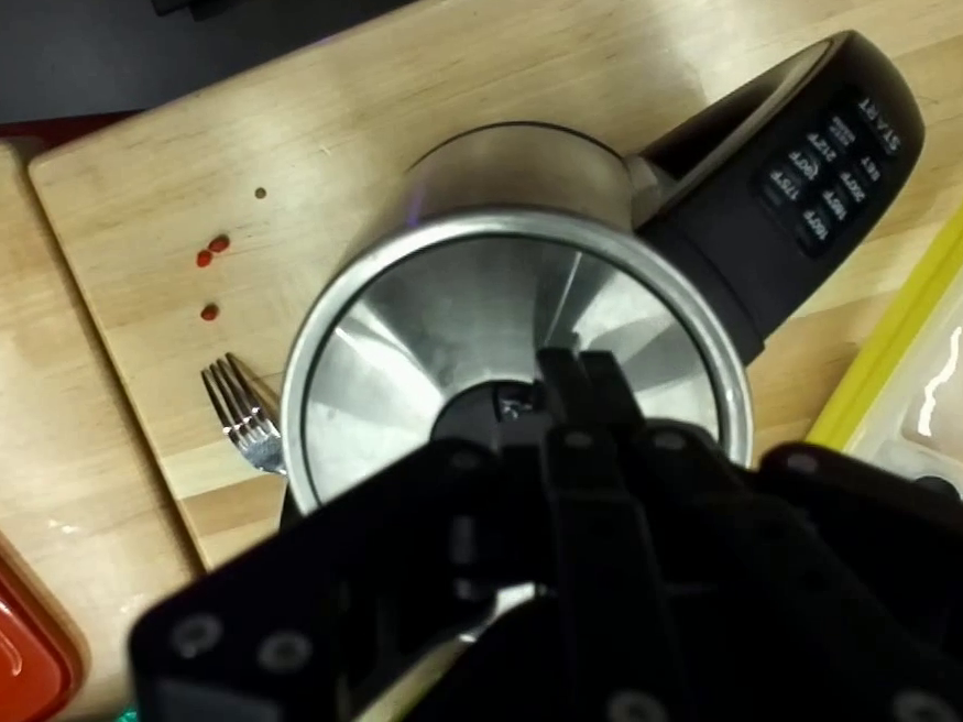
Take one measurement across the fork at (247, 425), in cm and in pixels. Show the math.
Real span ≈ 7.0 cm
Edge pixels: (211, 364), (276, 474)
Span in pixels = √((276 - 211)² + (474 - 364)²) = 128 px
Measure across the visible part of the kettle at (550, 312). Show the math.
Real span ≈ 14.9 cm
Edge pixels: (284, 382), (869, 229)
Span in pixels = √((869 - 284)² + (382 - 229)²) = 605 px
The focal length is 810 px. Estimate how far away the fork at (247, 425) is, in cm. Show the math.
Depth = focal length × real span / span in pixels = 810 × 7.0 / 128 = 44.3 cm
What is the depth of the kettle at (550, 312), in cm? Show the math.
Depth = focal length × real span / span in pixels = 810 × 14.9 / 605 = 19.9 cm
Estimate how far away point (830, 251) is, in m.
0.193
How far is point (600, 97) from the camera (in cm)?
38.4
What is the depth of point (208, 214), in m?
0.420
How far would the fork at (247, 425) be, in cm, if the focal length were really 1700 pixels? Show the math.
Depth = focal length × real span / span in pixels = 1700 × 7.0 / 128 = 93.0 cm
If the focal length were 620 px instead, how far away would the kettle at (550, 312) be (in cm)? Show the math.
Depth = focal length × real span / span in pixels = 620 × 14.9 / 605 = 15.3 cm
